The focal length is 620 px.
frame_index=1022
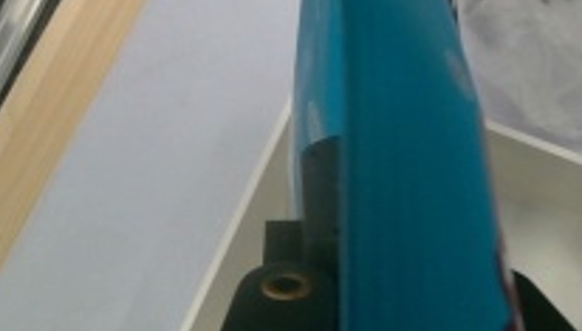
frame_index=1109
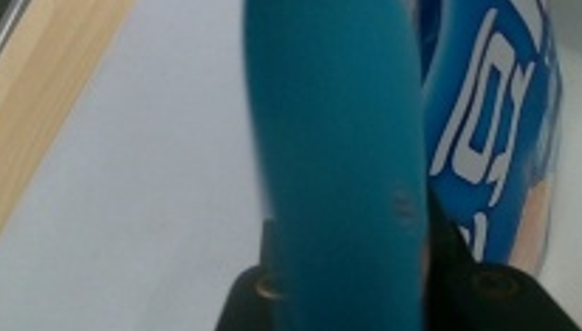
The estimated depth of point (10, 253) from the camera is 0.335 meters.
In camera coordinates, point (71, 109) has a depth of 0.339 meters.
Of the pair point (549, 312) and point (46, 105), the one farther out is point (46, 105).
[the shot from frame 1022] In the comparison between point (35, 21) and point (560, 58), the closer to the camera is point (560, 58).
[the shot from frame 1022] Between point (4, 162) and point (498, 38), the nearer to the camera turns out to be point (498, 38).
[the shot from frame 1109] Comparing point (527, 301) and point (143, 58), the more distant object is point (143, 58).
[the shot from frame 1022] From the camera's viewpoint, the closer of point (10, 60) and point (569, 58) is point (569, 58).
